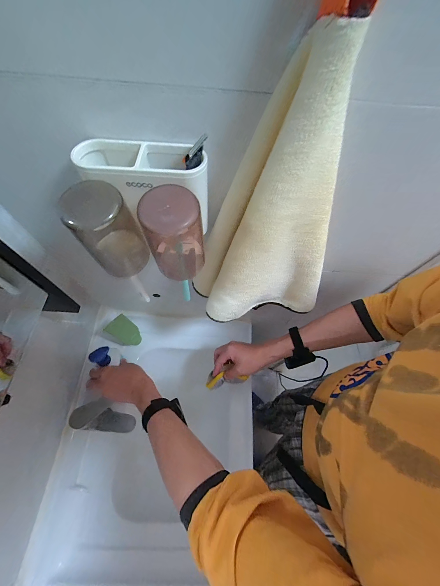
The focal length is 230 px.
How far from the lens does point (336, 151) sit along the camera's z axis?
9.49 inches

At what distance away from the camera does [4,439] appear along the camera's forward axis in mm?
468

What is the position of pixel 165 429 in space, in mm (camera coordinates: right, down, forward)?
(-95, 240, 409)

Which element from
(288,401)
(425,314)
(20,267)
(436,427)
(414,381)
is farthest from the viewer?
(288,401)

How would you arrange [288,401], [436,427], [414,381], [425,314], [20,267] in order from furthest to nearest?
[288,401], [425,314], [20,267], [414,381], [436,427]

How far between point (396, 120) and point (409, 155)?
65 mm

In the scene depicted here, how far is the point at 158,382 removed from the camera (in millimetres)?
716

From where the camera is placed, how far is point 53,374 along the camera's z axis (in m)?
0.559

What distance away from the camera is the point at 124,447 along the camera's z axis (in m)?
0.625

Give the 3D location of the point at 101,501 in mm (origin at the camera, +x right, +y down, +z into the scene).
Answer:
(-285, 503, 561)

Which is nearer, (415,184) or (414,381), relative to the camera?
(414,381)

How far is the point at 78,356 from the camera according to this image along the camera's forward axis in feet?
2.003

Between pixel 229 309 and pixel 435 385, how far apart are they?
285mm

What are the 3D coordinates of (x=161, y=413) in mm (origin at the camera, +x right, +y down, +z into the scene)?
(-108, 223, 430)

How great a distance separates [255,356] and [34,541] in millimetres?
602

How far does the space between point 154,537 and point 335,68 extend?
2.831 ft

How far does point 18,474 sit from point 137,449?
24.8 cm

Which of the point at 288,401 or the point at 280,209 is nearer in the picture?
the point at 280,209

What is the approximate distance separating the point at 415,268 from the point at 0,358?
96.7cm

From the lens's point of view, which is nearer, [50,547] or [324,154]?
[324,154]

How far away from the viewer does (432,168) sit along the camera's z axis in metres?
0.299

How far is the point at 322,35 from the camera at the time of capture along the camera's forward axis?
0.166 meters

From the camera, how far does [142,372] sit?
53.1 centimetres
